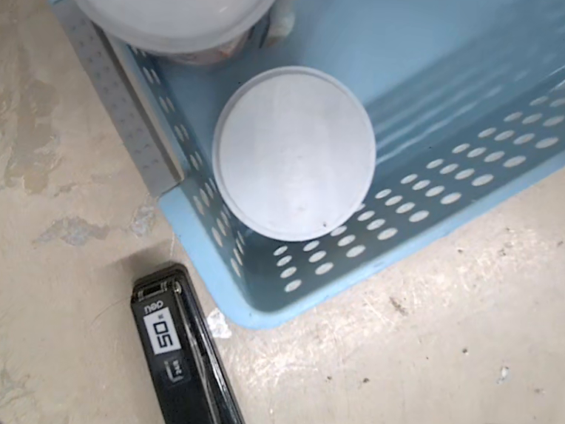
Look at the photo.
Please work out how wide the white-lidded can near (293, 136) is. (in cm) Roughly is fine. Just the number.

6

